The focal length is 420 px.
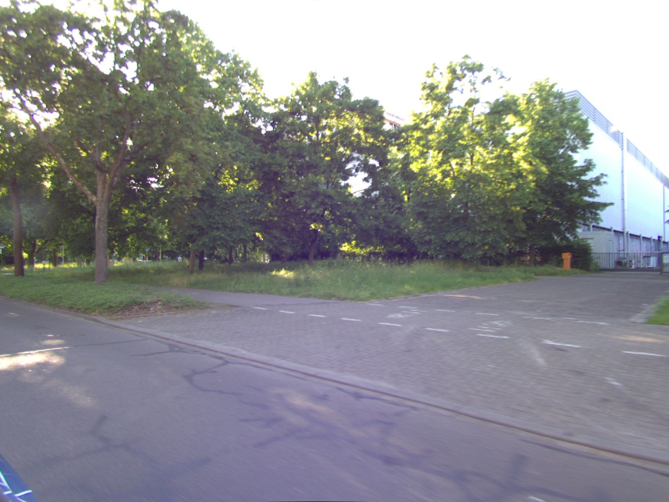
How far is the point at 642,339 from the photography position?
6.62m

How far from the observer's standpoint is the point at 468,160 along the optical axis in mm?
23454

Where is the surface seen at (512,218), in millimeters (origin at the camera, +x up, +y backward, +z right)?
(1616, -21938, 9220)

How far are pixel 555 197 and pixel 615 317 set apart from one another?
20417 millimetres

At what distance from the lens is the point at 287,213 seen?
65.1 ft

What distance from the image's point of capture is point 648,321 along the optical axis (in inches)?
315

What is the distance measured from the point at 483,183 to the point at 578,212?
350 inches

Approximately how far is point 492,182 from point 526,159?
2999 millimetres

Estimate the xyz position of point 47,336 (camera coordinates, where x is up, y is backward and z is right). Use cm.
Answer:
(-170, -835, -588)

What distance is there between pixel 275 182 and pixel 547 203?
663 inches

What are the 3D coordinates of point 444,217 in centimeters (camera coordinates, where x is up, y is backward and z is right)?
(168, -2200, 575)

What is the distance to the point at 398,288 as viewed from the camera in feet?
48.0

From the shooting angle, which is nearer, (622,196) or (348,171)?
(348,171)

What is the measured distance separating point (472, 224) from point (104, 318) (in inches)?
665

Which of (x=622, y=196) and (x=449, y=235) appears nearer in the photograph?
(x=449, y=235)

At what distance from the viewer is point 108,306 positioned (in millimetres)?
11162

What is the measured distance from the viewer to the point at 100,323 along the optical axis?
1030 cm

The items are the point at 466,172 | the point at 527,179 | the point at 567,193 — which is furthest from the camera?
the point at 567,193

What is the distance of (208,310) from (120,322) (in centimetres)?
216

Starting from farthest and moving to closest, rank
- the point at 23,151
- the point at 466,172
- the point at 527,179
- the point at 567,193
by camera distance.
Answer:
the point at 567,193, the point at 527,179, the point at 466,172, the point at 23,151

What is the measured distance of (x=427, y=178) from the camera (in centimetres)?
2211

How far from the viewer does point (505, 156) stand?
2170 centimetres

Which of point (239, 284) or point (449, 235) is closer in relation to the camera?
point (239, 284)
